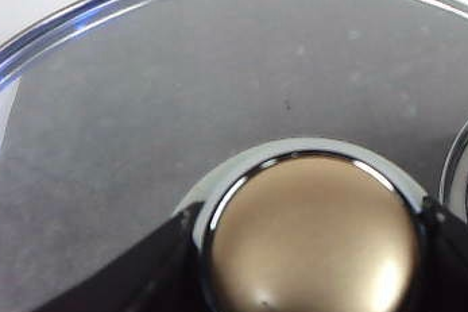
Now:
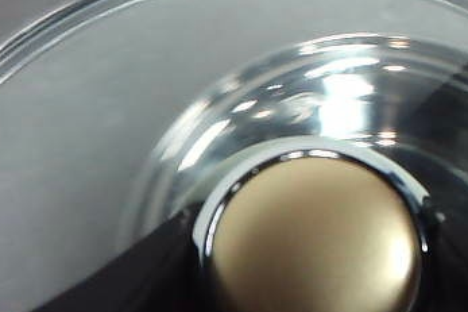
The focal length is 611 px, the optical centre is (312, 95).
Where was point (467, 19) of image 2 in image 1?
out of view
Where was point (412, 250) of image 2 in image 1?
moved
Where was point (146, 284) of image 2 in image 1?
on the gripper
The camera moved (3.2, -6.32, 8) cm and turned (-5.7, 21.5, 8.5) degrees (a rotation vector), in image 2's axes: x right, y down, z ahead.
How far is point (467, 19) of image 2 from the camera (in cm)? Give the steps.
In image 1: out of view, so can't triangulate
Estimated depth ≈ 18.2 cm
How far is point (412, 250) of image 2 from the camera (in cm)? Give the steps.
In image 1: it moved, so can't triangulate
Estimated depth ≈ 10.6 cm
